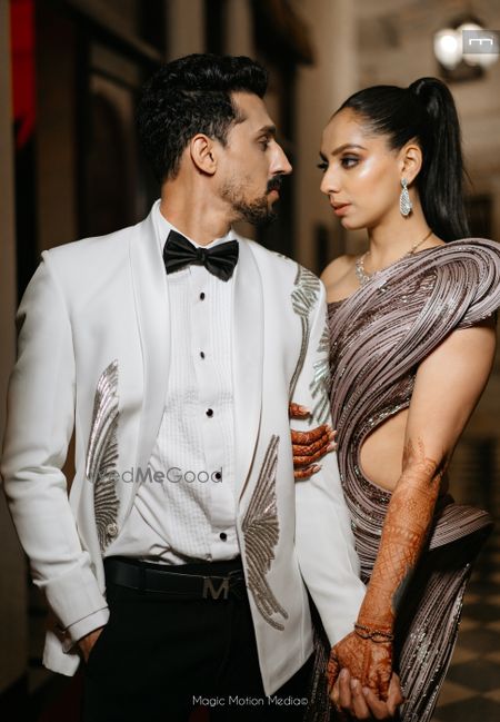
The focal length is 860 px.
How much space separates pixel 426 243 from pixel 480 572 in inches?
146

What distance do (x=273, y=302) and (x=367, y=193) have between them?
46 centimetres

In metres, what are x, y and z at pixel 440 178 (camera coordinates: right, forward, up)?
(0.48, 2.16, 0.46)

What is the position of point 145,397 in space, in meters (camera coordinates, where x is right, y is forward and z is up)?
(-0.20, 1.64, -0.07)

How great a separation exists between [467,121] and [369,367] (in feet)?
39.1

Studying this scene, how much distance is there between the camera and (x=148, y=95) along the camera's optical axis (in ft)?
6.04

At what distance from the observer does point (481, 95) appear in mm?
12711

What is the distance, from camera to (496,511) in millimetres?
6426

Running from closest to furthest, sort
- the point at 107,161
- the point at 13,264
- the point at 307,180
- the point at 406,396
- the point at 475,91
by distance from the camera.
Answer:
the point at 406,396 < the point at 13,264 < the point at 107,161 < the point at 307,180 < the point at 475,91

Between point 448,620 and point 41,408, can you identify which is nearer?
point 41,408

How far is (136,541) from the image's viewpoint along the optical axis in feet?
5.48

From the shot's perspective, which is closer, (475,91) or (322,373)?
(322,373)

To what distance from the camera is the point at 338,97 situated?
10727 mm

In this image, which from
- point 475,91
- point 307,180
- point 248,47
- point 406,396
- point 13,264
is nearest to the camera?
point 406,396

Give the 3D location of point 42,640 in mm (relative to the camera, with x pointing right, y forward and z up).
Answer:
(-938, 3879, -1262)

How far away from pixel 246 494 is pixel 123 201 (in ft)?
12.1

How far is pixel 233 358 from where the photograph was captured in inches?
67.0

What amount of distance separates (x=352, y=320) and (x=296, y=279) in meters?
0.30

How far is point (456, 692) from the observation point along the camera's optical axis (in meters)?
3.64

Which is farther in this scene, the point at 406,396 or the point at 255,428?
the point at 406,396

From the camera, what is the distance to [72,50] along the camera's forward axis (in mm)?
4355

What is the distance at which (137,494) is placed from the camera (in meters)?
1.68

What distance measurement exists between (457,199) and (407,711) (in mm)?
1261
